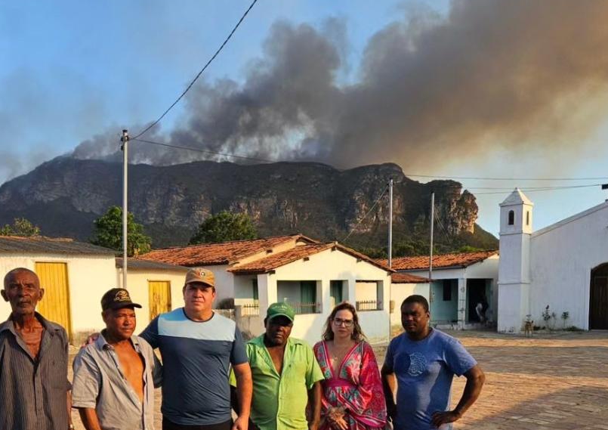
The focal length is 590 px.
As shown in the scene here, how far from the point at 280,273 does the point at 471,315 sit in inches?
604

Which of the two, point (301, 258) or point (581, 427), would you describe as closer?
point (581, 427)

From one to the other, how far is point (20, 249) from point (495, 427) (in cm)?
1077

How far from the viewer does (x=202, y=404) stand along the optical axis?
330cm

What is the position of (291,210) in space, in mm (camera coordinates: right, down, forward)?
(-1654, -561, 74857)

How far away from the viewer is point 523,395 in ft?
32.1

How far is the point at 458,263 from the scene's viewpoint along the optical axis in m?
27.0

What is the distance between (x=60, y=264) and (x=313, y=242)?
9.00 meters

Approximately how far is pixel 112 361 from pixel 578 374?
1158 centimetres

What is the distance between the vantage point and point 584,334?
22.8 m

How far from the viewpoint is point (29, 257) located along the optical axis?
44.2 ft

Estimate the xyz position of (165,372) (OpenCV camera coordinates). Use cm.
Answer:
(-80, 90, 336)

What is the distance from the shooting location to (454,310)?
93.3 feet

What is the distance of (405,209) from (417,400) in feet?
235

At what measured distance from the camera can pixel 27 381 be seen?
2915 mm

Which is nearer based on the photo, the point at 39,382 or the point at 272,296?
the point at 39,382

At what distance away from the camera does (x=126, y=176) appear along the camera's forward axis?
15218 millimetres

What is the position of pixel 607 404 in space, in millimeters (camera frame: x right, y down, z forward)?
(4583, 2866, 9017)

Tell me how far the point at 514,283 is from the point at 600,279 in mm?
3264

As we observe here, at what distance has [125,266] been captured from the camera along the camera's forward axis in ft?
48.0

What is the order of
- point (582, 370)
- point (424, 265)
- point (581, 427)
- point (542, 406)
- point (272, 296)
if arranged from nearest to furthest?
point (581, 427), point (542, 406), point (582, 370), point (272, 296), point (424, 265)

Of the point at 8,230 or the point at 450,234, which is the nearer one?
the point at 8,230

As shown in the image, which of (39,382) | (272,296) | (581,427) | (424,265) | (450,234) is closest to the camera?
(39,382)
